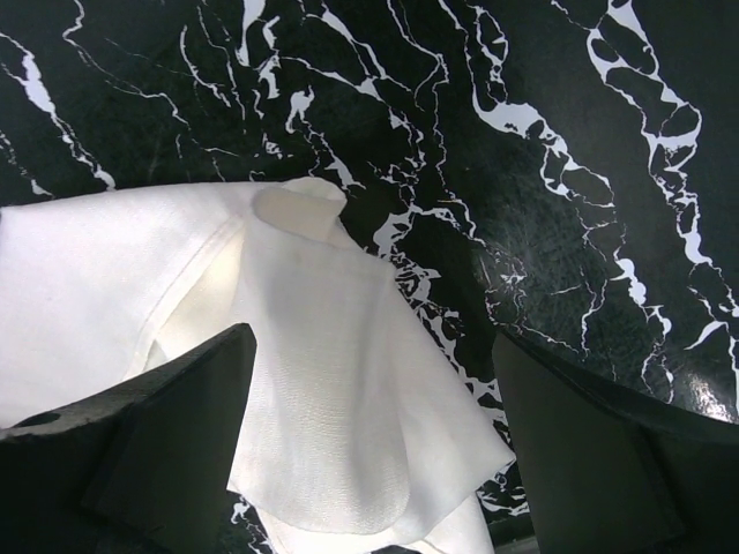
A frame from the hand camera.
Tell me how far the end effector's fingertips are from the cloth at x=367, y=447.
About 0.064 meters.
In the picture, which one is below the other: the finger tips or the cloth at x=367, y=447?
The cloth at x=367, y=447.
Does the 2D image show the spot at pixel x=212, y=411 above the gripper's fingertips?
No.
